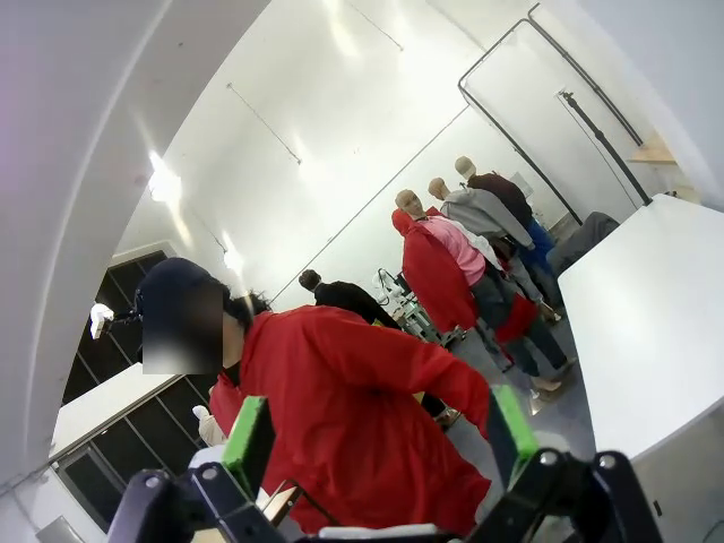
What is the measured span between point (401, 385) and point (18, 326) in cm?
290.7

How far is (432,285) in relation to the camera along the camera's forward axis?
235.8 centimetres

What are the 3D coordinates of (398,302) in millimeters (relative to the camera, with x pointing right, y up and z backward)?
(439, -264, -5084)

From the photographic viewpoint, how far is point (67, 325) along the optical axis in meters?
2.704

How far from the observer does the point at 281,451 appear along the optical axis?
830mm

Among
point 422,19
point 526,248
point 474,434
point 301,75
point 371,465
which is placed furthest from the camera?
point 301,75

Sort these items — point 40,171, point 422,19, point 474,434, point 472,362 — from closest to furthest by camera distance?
point 40,171, point 474,434, point 472,362, point 422,19

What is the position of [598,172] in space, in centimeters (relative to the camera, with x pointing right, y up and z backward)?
(205.2, 95.1, -305.8)

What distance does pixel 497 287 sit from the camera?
2376mm

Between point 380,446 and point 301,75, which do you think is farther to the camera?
point 301,75

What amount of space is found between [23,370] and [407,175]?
4.578 meters

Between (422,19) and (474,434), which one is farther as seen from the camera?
(422,19)

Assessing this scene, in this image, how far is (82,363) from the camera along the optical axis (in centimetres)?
559.9

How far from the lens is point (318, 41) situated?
4542 millimetres

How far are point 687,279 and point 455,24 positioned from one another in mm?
4570

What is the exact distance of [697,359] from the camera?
0.554 meters

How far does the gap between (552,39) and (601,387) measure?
3.204m

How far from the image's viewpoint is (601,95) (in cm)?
277.3

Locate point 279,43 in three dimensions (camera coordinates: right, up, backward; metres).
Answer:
(-1.102, 3.136, -4.663)

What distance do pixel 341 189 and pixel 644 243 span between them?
4341mm

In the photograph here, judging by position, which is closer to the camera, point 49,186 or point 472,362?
point 49,186

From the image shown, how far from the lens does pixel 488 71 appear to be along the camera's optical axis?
308.4 cm

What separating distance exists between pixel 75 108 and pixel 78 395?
18.615ft
